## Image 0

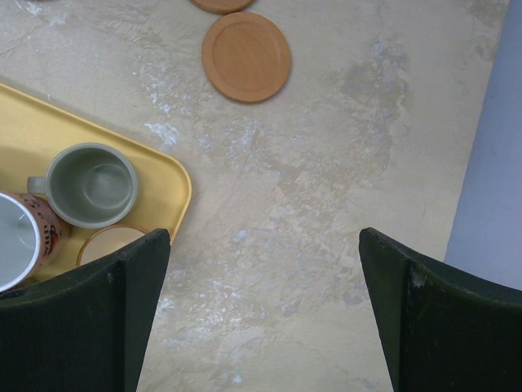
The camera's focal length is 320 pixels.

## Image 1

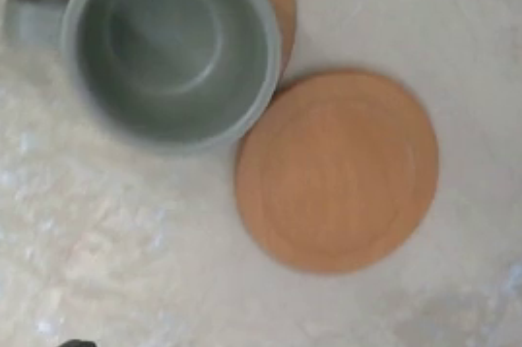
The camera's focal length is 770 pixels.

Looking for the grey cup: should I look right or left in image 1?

left

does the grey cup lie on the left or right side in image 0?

left

